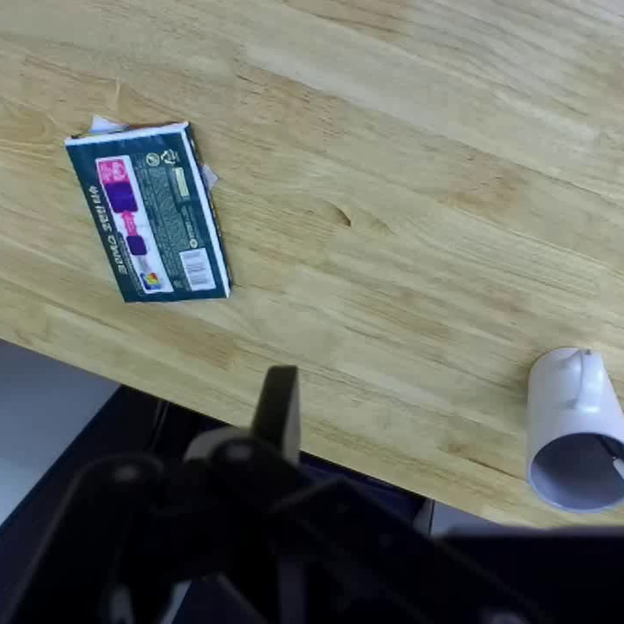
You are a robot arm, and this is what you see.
Question: If someone behind the camera can't find the dark green packet at pixel (147, 217), should I say check to the right or left of the mug?
Answer: Left

Question: Moving the mug away from the photo's centre by pushing: which side is the pusher on, left or right?
Answer: Left

